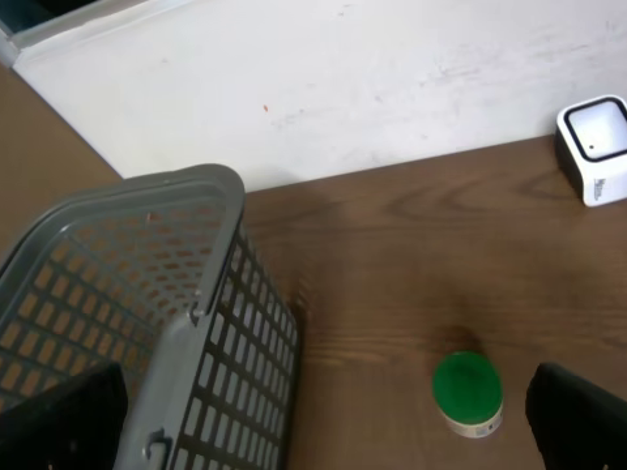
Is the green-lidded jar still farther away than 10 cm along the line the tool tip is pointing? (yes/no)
Yes.
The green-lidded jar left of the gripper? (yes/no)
No.
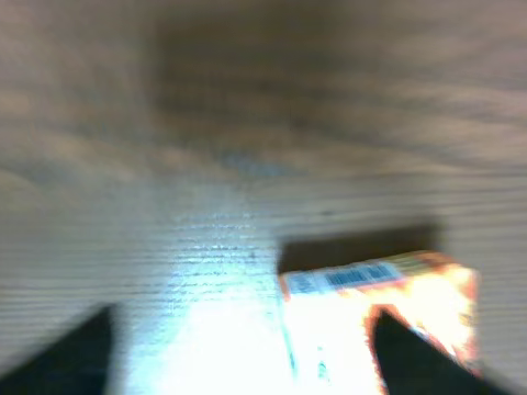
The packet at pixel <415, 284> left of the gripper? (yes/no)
No.
